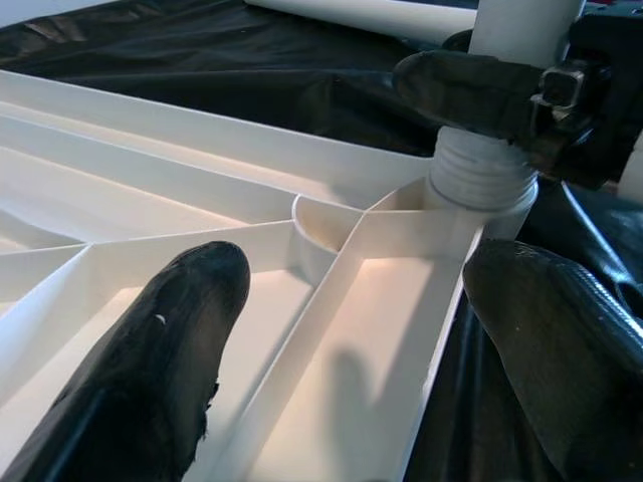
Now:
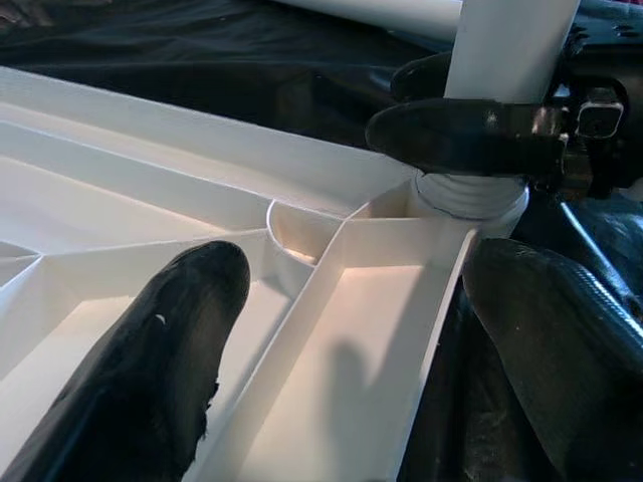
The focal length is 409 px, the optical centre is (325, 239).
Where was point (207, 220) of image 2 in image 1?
[232, 214]
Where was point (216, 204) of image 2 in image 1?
[243, 200]
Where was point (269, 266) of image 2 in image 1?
[294, 256]
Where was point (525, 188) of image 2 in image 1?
[533, 180]
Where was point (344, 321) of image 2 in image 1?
[363, 307]
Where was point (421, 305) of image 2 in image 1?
[436, 292]
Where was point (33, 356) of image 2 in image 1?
[81, 336]
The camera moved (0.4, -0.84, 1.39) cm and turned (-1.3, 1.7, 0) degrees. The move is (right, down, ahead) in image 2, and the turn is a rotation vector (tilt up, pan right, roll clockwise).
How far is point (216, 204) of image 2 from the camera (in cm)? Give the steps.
In image 1: (243, 200)
Lens distortion: small
Corrected for the turn = (243, 200) rotated by (1.3, -1.7, 0) degrees = (230, 190)
Disparity in x = 230 - 216 = 14 px
Pixels from centre = 230 - 325 = -95 px
Depth = (focal length · move right - pixels from centre · move ahead) / disparity = (409 · 0.4 - (-95) · 1.39) / 14 = (163.6 - (-132.05)) / 14 = 295.65 / 14 = 21.1 cm
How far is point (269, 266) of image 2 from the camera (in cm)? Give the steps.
In image 1: (294, 256)
Lens distortion: small
Corrected for the turn = (294, 256) rotated by (1.3, -1.7, 0) degrees = (282, 247)
Disparity in y = 247 - 266 = -19 px
Pixels from centre = 247 - 239 = 8 px
Depth = (focal length · move down - pixels from centre · move ahead) / disparity = (409 · (-0.84) - 8 · 1.39) / (-19) = (-343.56 - 11.12) / (-19) = -354.68 / (-19) = 18.7 cm
